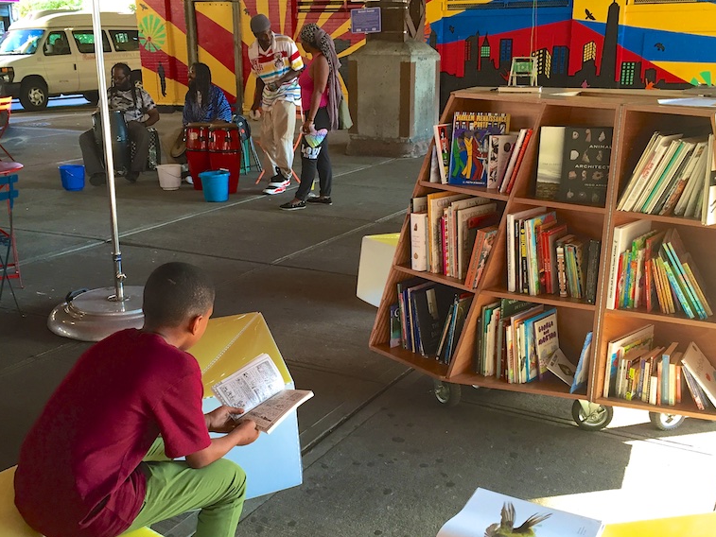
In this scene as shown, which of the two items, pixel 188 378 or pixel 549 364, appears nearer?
pixel 188 378

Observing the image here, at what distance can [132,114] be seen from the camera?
1023cm

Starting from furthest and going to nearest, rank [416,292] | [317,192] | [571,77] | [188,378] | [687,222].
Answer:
[571,77]
[317,192]
[416,292]
[687,222]
[188,378]

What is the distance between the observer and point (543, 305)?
14.0 feet

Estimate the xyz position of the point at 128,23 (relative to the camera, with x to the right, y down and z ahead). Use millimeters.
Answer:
(-5726, -6107, 20926)

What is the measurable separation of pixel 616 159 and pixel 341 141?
10.5 m

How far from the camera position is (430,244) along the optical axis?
168 inches

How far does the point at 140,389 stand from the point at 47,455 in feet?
1.03

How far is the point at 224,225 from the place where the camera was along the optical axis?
8105 millimetres

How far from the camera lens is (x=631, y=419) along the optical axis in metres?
4.16

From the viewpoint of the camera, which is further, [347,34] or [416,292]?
[347,34]

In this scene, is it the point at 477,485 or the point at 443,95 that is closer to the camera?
the point at 477,485

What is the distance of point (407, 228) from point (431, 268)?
0.25m

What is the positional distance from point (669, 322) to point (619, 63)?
10709 millimetres

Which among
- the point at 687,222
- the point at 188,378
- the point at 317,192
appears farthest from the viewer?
the point at 317,192

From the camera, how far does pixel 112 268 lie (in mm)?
6744

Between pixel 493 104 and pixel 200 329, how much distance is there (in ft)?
7.94

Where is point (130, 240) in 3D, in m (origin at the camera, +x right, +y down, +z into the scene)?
(-2.08, -0.25, 7.62)

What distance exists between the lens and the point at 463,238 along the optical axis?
4140mm

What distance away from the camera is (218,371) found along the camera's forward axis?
3.40m

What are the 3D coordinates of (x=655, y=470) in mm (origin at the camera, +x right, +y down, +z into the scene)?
(1305, 885, 3662)

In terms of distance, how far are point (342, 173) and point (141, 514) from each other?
28.8 feet

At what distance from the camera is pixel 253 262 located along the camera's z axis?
686 centimetres
